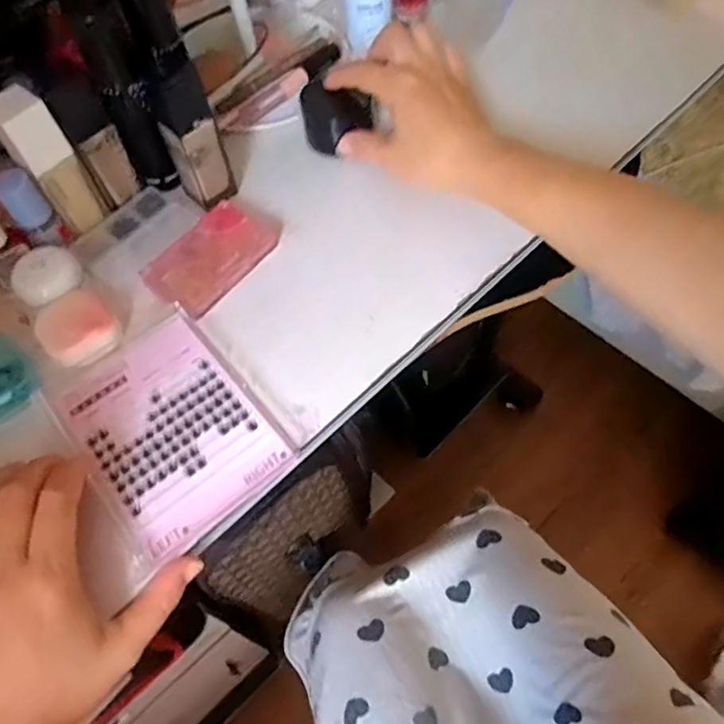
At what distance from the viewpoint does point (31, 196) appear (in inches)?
16.00

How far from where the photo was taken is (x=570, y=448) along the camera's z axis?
3.928 feet

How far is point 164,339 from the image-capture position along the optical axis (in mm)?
405

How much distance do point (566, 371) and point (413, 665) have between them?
74.5cm

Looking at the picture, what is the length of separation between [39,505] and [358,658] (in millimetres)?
353

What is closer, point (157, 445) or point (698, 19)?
point (157, 445)

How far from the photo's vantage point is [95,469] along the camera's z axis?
0.358 m

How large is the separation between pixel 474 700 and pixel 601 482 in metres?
0.720

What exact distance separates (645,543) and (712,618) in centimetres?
15.9

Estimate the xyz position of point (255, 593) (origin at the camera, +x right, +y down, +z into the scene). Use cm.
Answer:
(-12.6, 27.3, 71.1)

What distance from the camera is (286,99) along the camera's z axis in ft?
1.704

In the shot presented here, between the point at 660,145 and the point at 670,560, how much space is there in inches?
29.03

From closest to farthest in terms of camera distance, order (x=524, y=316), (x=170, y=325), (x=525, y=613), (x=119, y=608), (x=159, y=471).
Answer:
1. (x=119, y=608)
2. (x=159, y=471)
3. (x=170, y=325)
4. (x=525, y=613)
5. (x=524, y=316)

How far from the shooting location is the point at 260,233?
0.441 meters

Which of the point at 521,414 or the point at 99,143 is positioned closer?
the point at 99,143

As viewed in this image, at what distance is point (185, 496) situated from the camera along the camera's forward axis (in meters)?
0.350

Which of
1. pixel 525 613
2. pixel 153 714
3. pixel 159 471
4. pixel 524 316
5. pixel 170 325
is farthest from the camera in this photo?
pixel 524 316

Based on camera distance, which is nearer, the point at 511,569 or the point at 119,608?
the point at 119,608

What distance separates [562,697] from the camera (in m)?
0.524

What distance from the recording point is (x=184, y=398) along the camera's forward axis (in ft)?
1.255

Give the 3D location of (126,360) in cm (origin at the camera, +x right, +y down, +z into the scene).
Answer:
(-15.6, -0.1, 39.9)

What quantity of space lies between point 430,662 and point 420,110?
48.6 cm

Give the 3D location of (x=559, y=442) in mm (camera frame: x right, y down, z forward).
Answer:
(397, 162, 1207)
